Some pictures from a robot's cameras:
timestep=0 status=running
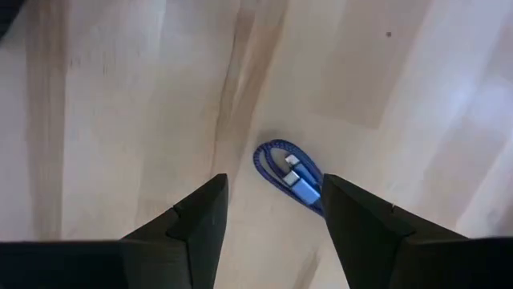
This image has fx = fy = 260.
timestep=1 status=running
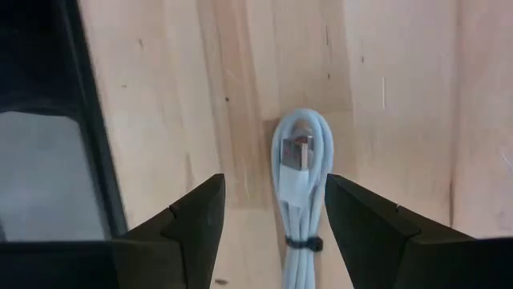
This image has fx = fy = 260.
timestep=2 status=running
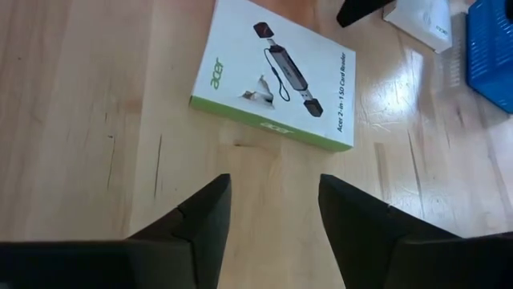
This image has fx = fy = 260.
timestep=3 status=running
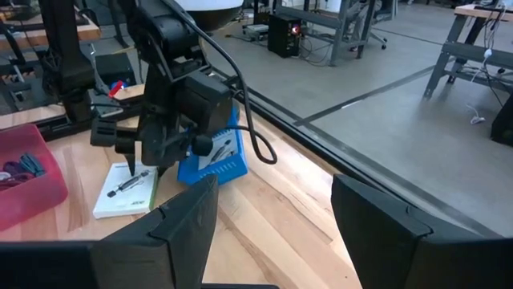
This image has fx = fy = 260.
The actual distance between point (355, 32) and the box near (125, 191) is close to 362 centimetres.
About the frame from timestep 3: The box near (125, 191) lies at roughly 43 centimetres from the camera.
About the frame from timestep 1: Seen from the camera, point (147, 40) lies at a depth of 14 centimetres.
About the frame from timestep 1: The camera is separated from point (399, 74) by 11 centimetres.
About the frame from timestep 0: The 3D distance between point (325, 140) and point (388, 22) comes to 7 centimetres.
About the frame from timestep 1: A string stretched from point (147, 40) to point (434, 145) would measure 15 centimetres.
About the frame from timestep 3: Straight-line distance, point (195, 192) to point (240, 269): 30 centimetres.
